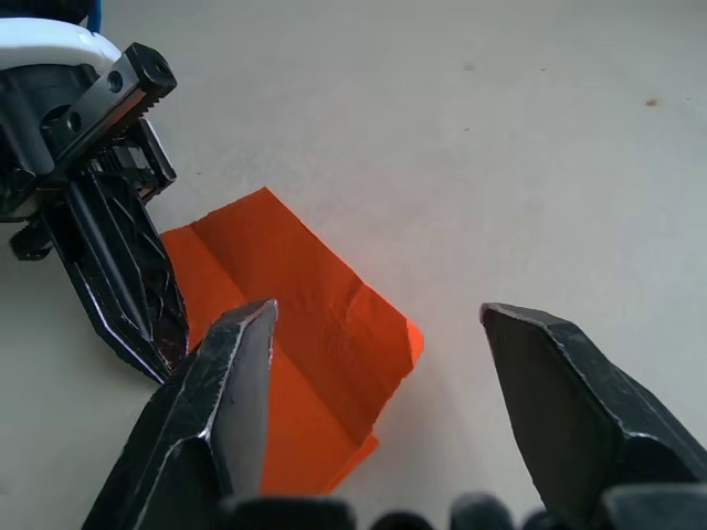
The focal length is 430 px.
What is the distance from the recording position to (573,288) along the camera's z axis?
133mm

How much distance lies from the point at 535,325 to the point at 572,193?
0.090m

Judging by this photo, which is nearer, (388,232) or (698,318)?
(698,318)

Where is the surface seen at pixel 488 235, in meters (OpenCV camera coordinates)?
(0.048, -0.010, 0.151)

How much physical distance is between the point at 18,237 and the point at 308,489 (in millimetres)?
155

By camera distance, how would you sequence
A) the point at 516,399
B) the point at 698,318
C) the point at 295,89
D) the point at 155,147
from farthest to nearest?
1. the point at 295,89
2. the point at 155,147
3. the point at 698,318
4. the point at 516,399

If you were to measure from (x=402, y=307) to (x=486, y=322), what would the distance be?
0.109ft

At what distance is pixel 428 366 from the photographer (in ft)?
0.435

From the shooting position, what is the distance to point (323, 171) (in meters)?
0.190

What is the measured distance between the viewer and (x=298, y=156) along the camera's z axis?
0.656 ft

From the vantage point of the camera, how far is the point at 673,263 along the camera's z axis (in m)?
0.128

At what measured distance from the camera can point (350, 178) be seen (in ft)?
0.602

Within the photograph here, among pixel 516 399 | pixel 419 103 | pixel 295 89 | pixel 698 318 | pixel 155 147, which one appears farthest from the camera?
pixel 295 89

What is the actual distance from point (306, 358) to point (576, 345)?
10.0 cm

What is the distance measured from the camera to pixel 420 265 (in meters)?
0.153

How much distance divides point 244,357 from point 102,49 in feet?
0.456

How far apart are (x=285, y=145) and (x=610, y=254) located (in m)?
0.144

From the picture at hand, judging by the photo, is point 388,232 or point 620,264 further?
point 388,232

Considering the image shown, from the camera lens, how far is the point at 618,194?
0.474 ft

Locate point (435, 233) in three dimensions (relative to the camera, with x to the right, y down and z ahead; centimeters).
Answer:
(3.0, -1.1, 15.8)

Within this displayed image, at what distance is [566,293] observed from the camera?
13.3cm

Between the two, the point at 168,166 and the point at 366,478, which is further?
the point at 168,166

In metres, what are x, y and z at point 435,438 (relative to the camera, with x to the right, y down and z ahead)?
(0.023, 0.049, 0.121)
